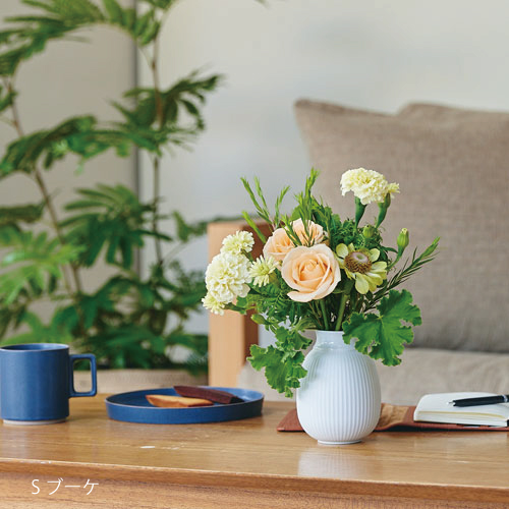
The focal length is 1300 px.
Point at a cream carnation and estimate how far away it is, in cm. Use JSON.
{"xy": [366, 185], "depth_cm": 143.0}
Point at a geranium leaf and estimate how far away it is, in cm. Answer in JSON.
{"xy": [385, 328], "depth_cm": 142.5}
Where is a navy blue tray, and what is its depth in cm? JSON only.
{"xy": [181, 415], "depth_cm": 161.4}
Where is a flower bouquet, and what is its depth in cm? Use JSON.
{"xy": [319, 278], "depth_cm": 141.2}
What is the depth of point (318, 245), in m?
1.422
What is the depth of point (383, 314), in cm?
144.7
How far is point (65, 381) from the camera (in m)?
1.642
